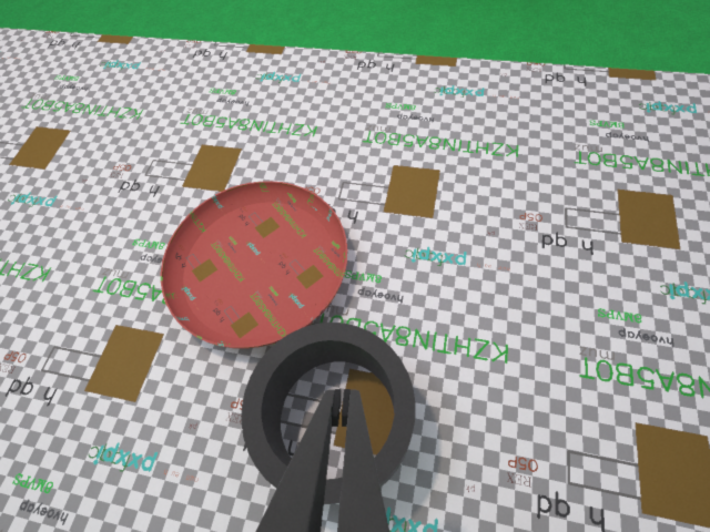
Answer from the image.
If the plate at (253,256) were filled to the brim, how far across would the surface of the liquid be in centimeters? 14.0
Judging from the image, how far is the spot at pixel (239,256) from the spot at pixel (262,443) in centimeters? 15.7
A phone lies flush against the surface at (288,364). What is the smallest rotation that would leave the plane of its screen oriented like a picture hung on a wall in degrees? 1
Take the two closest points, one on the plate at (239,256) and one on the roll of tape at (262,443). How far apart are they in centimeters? 1.0
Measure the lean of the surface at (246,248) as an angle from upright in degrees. 90
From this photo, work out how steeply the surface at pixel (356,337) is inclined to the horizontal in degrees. 1
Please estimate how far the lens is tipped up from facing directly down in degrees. 28
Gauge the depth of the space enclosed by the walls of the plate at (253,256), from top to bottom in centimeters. 1.5
